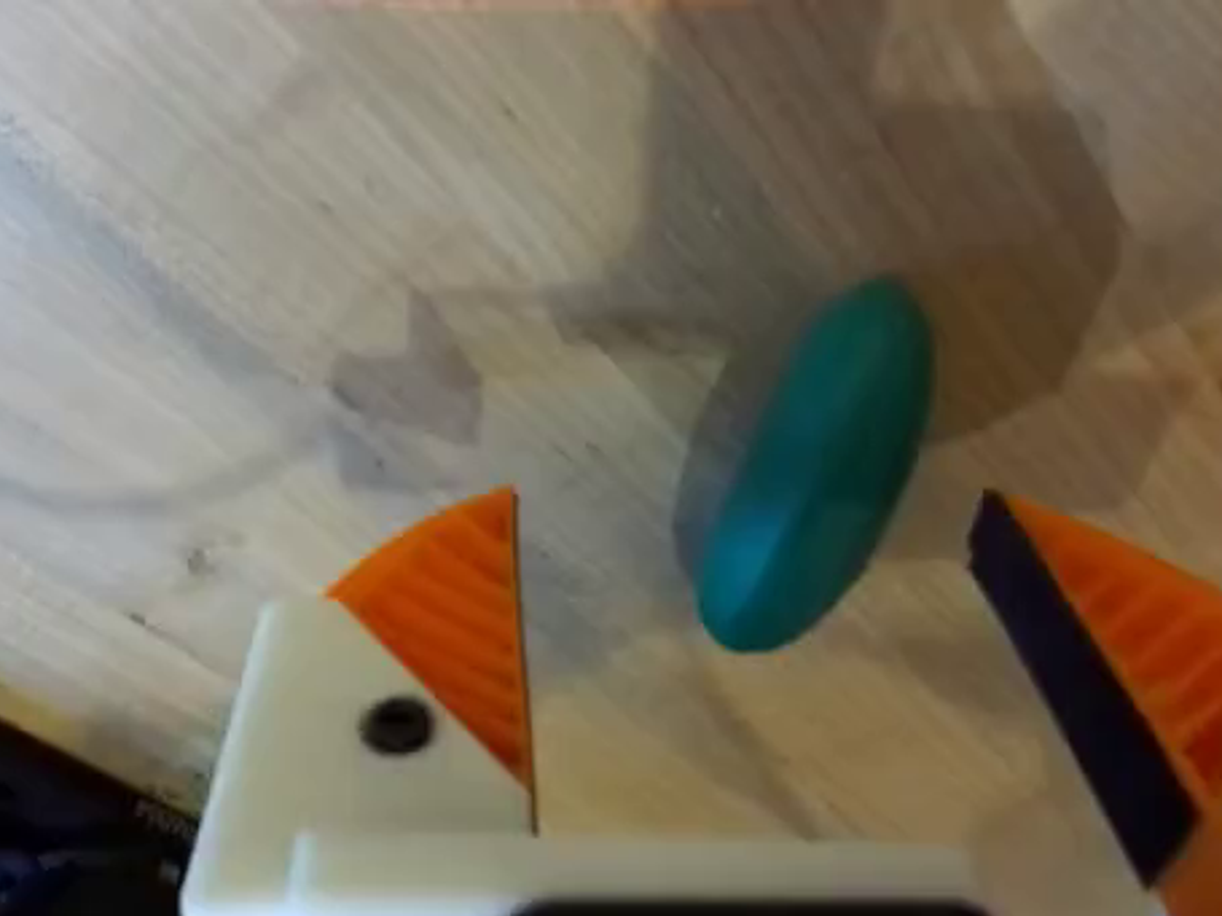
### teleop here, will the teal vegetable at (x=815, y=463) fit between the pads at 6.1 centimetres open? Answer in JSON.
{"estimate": true}

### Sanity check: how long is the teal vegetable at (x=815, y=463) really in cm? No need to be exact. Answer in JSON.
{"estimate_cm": 9}

